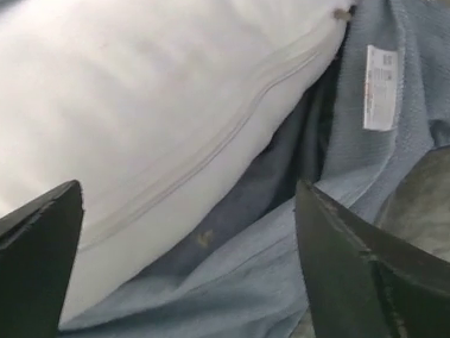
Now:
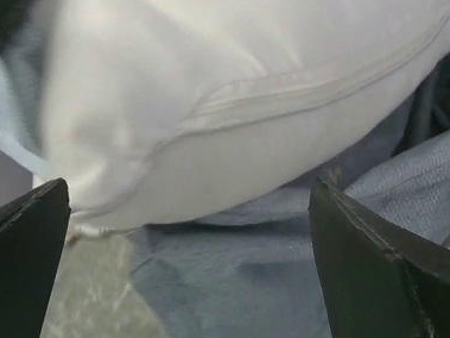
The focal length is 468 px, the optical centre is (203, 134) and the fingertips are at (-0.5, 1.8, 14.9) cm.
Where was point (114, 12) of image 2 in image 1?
out of view
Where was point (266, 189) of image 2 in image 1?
[110, 290]
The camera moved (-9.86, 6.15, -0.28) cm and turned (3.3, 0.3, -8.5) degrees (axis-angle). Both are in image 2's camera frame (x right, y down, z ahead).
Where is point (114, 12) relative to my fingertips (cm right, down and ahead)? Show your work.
Same point in image 1: out of view, so can't triangulate
Depth ≈ 19.5 cm
Right of the camera = (x - centre x) · depth / focal length = (114 - 203) · 19.5 / 468 = -3.7 cm
Down from the camera = (y - centre y) · depth / focal length = (12 - 134) · 19.5 / 468 = -5.1 cm
Offset = (right, down, depth) - fingertips = (-3.7, -5.1, 19.5) - (-0.5, 1.8, 14.9) = (-3.2, -6.9, 4.6) cm
Would the fingertips close on that exact spot? no
